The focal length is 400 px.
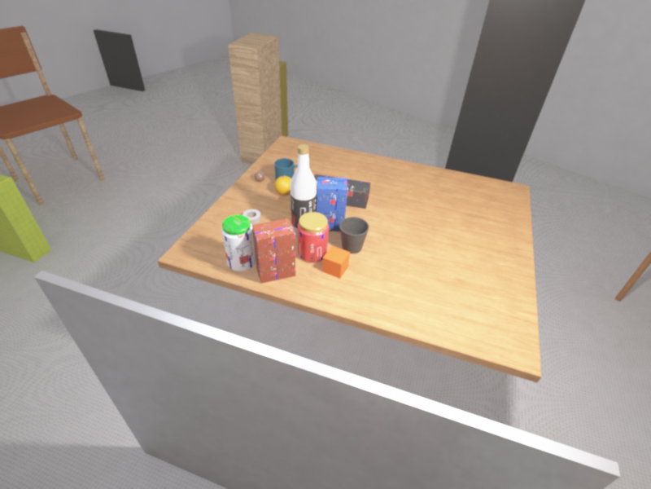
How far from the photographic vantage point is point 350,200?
1.396 metres

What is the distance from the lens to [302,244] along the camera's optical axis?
3.790 feet

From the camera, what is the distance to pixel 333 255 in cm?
113.5

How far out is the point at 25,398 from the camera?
1526 mm

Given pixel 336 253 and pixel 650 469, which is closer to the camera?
pixel 336 253

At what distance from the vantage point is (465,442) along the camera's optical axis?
654 mm

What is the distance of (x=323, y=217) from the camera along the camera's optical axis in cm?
115.0

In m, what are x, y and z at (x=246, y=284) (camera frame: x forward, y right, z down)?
(1.119, -0.219, 0.110)

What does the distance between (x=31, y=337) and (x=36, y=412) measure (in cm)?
38.6

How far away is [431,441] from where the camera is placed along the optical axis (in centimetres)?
69.0

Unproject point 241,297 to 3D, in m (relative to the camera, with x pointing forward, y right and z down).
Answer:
(1.940, -0.407, 0.258)

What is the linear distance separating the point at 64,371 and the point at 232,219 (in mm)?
1114

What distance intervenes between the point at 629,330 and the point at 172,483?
2.043 meters

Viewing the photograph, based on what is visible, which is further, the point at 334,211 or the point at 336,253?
the point at 334,211

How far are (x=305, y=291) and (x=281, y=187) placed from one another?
45.3cm

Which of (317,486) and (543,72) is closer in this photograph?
(317,486)

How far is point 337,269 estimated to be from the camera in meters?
1.129
